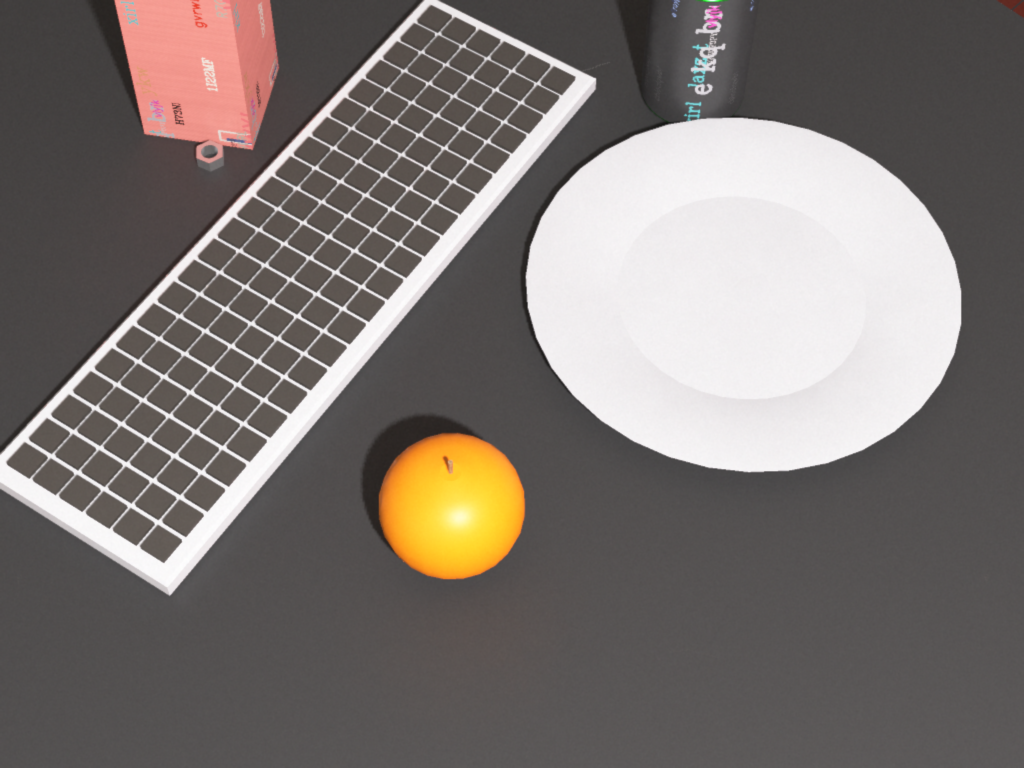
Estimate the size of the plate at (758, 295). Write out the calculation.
Physical span: about 25.6 cm
Edge pixels: (527, 295), (960, 295)
Span in pixels = 960 - 527 = 433 px
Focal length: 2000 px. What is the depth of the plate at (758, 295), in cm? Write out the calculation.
Depth = focal length * physical span / span in pixels = 2000 * 25.6 / 433 = 118.2 cm
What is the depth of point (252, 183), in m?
1.223
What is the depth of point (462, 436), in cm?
106.7
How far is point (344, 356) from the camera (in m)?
1.152
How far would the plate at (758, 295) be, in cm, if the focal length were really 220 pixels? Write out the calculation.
Depth = focal length * physical span / span in pixels = 220 * 25.6 / 433 = 13.0 cm
